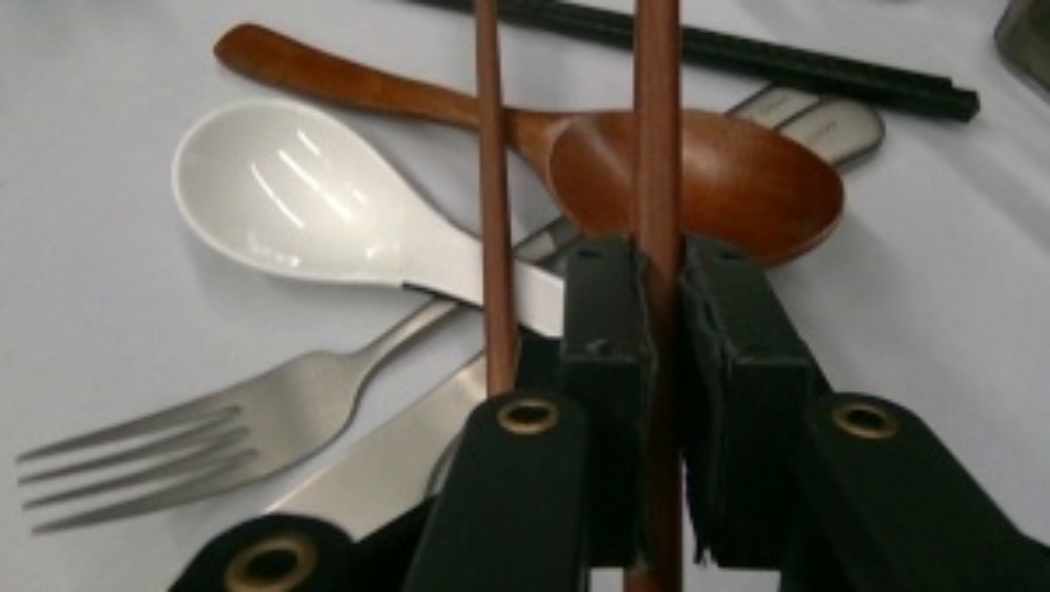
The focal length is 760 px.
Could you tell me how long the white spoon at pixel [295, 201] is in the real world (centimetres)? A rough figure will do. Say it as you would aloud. six centimetres
